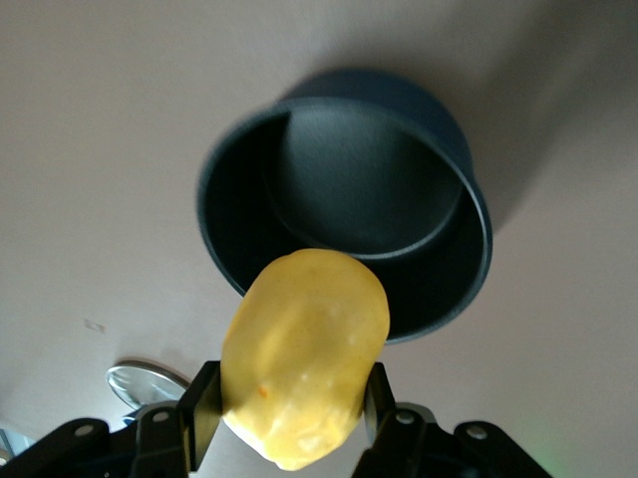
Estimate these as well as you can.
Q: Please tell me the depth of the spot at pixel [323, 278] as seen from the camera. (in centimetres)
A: 14.3 centimetres
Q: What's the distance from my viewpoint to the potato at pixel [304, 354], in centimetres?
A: 13.5 centimetres
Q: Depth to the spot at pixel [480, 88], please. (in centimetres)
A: 23.0 centimetres
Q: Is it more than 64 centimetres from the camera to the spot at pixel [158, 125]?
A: no
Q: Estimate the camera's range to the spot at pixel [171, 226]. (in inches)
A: 14.6 inches
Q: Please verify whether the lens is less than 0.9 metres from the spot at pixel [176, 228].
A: yes
